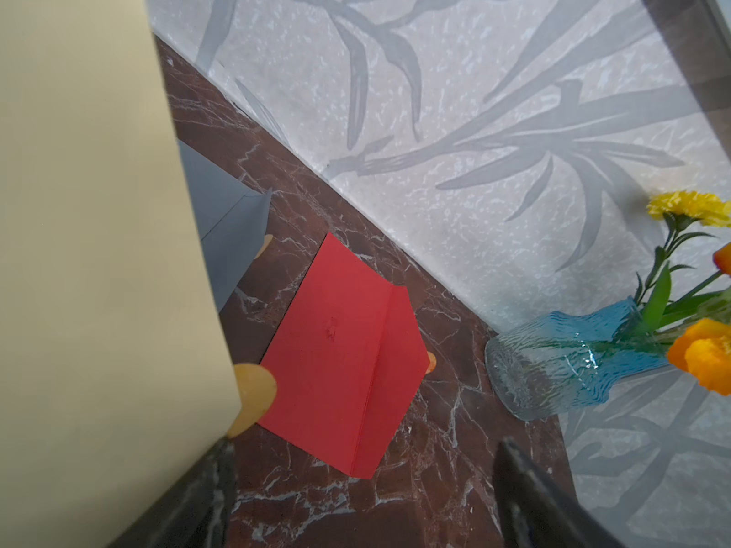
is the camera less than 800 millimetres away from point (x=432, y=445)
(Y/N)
Y
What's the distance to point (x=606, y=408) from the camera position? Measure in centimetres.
About 58.0 centimetres.
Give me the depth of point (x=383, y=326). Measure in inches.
Around 14.6 inches.
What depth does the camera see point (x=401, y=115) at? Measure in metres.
That's 0.406 metres.
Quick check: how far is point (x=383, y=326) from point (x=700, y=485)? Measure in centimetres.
It's about 51.2 centimetres.
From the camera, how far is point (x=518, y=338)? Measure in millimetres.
Point (x=518, y=338) sits about 483 millimetres away.
